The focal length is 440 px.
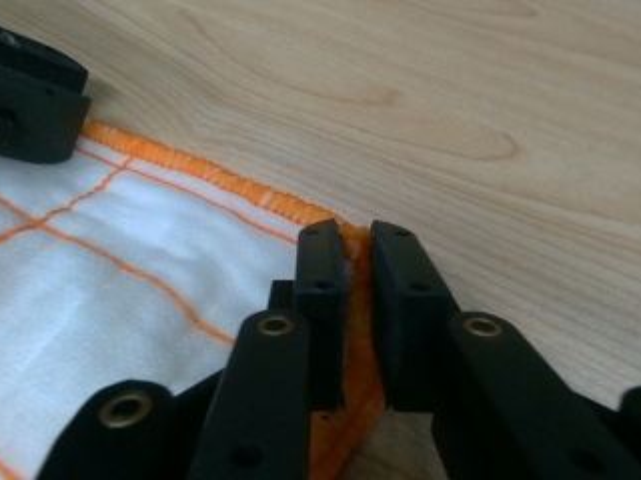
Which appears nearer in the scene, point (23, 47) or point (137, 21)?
point (23, 47)

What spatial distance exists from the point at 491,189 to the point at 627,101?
58 mm

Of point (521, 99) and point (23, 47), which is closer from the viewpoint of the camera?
point (23, 47)

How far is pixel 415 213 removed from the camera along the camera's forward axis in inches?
4.96

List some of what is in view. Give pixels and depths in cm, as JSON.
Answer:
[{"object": "wooden table", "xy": [527, 111], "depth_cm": 14.1}]

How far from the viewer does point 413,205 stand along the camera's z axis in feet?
0.417

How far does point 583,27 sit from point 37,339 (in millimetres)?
194

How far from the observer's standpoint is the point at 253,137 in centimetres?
14.3

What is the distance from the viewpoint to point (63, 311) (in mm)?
90

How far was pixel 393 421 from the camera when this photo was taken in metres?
0.086

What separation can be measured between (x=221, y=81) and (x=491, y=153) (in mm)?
96

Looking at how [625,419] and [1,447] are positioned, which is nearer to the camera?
[625,419]

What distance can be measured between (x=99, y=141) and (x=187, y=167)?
0.108ft

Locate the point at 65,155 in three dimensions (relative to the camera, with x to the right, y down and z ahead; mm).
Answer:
(-71, -24, 118)

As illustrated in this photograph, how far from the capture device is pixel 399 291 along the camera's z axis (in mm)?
75

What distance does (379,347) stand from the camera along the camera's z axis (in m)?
0.086

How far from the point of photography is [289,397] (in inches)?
2.18

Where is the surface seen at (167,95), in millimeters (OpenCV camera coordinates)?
(-55, -52, 154)
